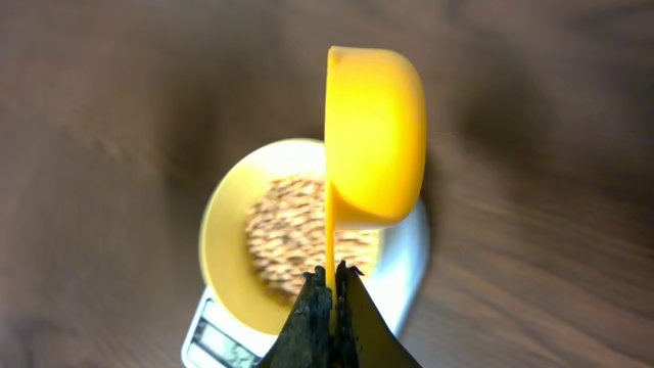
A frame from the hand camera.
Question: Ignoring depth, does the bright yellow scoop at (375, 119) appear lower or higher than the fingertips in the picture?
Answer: The bright yellow scoop at (375, 119) is higher in the picture.

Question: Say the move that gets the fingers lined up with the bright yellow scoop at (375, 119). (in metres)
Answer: Shift 0.015 meters right and 0.048 meters up.

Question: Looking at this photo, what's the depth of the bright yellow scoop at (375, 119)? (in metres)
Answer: It's about 0.094 meters away.

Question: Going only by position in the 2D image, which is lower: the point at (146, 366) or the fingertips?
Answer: In the 2D image, the point at (146, 366) appears lower than the fingertips.

